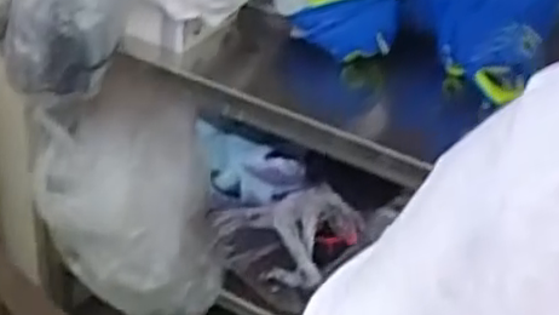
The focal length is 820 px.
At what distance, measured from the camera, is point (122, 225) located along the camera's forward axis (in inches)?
53.74

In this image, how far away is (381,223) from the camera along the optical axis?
135.7 cm

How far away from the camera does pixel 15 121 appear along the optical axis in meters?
1.64

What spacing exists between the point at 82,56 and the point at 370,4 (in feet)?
1.46

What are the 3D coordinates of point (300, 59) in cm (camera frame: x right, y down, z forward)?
(3.3, -15.3, 129.0)

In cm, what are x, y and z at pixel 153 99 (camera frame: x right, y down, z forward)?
(-21.7, -9.9, 140.0)

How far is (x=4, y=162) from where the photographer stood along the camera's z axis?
169.0 centimetres

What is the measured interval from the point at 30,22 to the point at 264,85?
37.6cm

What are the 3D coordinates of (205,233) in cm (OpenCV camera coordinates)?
(-12.8, 13.0, 140.6)

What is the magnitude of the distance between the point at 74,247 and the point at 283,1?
54.1cm

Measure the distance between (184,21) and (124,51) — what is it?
126 mm

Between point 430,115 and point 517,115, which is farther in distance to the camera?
point 430,115

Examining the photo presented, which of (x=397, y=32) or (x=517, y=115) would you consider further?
(x=397, y=32)

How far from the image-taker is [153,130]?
51.79 inches

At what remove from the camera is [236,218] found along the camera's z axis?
54.83 inches

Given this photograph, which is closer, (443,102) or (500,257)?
(500,257)

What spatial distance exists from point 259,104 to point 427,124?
0.34m

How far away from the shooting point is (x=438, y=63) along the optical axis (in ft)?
4.38

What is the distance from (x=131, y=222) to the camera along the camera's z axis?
136.7 cm

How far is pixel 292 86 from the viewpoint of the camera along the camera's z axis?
4.260ft

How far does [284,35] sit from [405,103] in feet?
0.77
